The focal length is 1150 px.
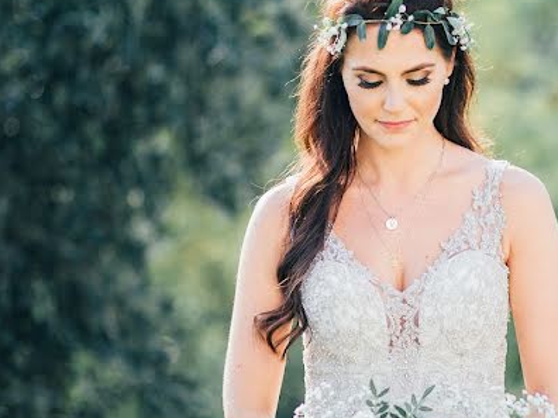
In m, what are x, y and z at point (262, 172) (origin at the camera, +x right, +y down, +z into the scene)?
(-0.09, -0.21, 6.81)

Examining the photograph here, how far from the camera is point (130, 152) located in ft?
18.9

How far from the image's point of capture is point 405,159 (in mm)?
3077

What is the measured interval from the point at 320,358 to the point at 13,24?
2.54 metres

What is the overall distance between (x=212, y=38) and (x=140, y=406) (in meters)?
2.16

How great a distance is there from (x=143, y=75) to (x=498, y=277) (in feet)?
9.87

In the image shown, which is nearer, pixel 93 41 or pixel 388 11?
pixel 388 11

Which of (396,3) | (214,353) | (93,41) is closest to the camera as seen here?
(396,3)

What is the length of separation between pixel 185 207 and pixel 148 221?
327cm

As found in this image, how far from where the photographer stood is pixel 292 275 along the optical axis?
2.97 m

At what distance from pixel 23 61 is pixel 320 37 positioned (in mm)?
2377

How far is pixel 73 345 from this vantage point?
18.9ft

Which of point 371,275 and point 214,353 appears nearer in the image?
point 371,275

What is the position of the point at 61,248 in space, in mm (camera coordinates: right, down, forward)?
(-1049, 194, 5710)

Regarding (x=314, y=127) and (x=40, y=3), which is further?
(x=40, y=3)

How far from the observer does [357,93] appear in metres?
2.96

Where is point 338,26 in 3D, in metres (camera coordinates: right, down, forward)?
(0.16, -0.47, 2.97)

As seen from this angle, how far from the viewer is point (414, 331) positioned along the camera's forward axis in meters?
2.90

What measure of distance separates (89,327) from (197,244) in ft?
18.1

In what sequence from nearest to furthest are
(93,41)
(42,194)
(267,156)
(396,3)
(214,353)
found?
1. (396,3)
2. (93,41)
3. (42,194)
4. (267,156)
5. (214,353)

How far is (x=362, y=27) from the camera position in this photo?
2924 mm

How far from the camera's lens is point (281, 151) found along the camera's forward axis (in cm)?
695

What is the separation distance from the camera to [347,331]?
2.90 metres
